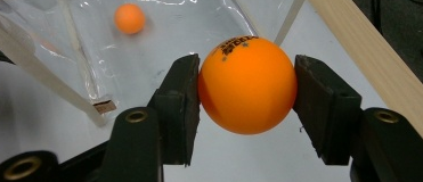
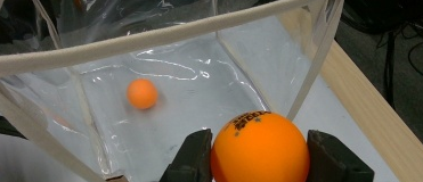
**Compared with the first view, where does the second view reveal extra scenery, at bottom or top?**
top

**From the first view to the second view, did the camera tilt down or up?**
up

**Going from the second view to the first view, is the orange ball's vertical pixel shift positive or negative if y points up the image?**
positive

